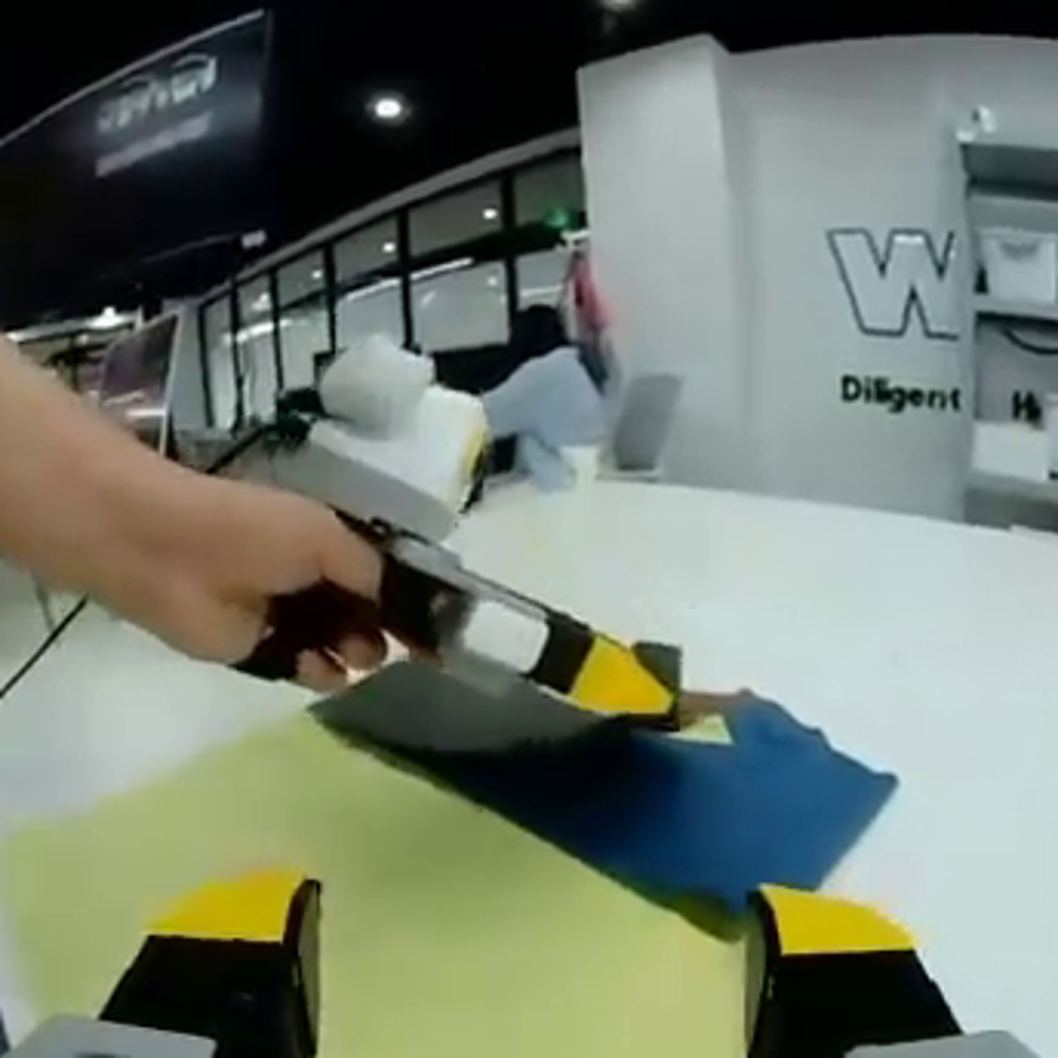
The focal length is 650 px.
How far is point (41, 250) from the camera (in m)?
0.68
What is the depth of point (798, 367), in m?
2.47
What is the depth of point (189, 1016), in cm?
6.1
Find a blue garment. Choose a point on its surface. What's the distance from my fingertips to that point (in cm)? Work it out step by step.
Where the fingertips would meet: at (574, 860), depth ≈ 12.8 cm
Blue garment: at (548, 407), depth ≈ 229.0 cm
Ahead = object depth - fingertip depth = 229.0 - 12.8 = 216.2 cm
Right of the fingertips ≈ 9.4 cm
Down from the fingertips ≈ -73.1 cm
Total distance = √(ahead² + right² + down²) = √(216.2² + 9.4² + (-73.1)²) = 228.4 cm
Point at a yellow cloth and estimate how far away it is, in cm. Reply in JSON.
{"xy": [527, 1025], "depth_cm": 20.6}
